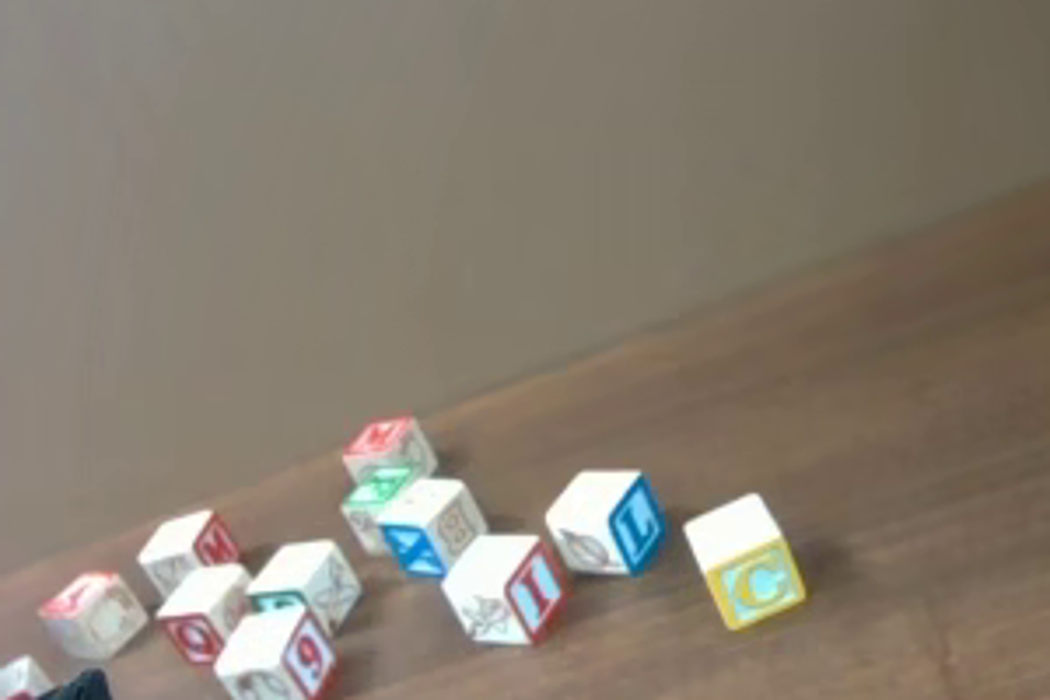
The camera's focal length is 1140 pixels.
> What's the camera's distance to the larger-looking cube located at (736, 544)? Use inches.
Roughly 15.2 inches.
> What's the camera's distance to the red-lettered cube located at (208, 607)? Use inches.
Roughly 19.1 inches.
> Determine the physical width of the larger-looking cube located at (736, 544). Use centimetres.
Looks like 3.0 centimetres.
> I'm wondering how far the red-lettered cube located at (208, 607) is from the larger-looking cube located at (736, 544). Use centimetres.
Estimated: 24.6 centimetres.
